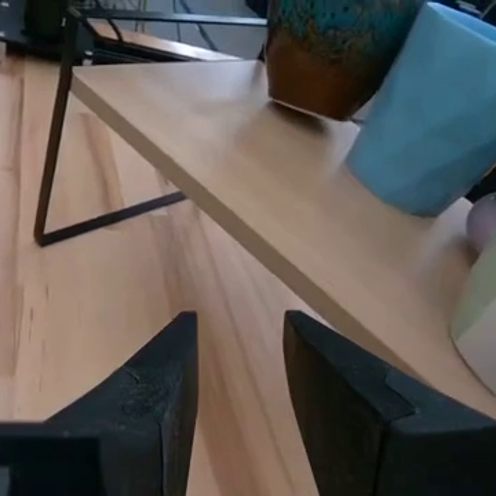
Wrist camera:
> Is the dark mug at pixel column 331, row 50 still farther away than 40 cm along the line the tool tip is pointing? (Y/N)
N
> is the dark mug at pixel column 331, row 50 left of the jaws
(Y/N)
N
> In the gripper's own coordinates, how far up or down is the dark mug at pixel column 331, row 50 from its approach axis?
up by 7.5 cm
